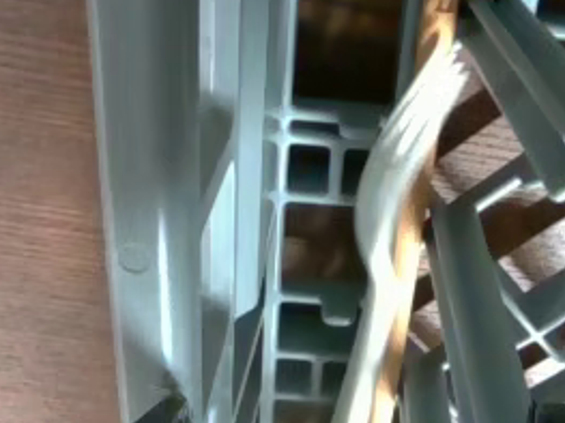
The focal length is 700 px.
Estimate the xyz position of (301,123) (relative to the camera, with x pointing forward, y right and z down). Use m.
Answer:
(0.160, 0.005, -0.020)

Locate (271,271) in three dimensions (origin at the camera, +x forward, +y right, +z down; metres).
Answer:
(0.182, -0.002, 0.015)

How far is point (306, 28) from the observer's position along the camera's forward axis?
15.3cm

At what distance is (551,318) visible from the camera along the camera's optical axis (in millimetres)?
179

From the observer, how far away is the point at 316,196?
0.167 m

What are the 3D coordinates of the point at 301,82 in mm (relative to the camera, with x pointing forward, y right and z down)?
(159, 5, -30)

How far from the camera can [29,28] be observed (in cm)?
17.8

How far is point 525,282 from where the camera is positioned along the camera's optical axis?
0.187 m

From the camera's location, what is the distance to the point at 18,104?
0.623 ft

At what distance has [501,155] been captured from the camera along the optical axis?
171mm

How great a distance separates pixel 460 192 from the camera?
0.175m

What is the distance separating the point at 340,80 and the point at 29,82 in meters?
0.083

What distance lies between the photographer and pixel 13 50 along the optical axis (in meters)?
0.182

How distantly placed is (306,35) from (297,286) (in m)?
0.068

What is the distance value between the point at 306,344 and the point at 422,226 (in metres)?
0.055

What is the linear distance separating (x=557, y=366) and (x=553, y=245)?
4.1 centimetres
